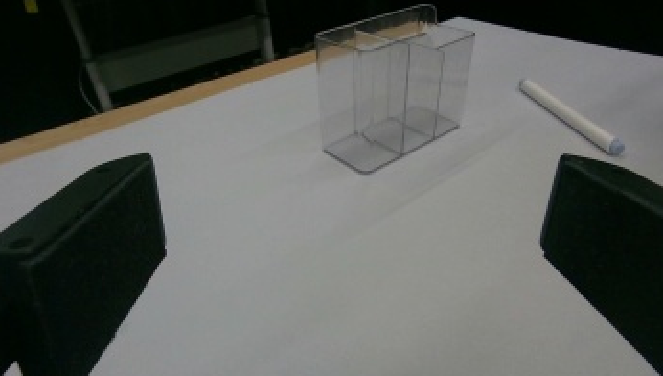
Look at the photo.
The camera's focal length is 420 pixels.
(1) The point at <240, 2> is it farther from camera than the point at <524, 173>?
a) No
b) Yes
Solution: b
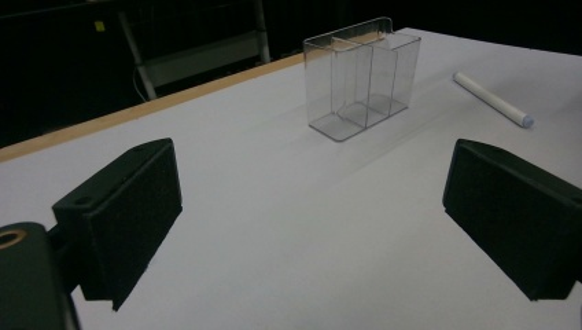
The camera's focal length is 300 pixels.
(2) The point at <468, 26> is it farther from camera than the point at <449, 245>?
a) No
b) Yes
Solution: b
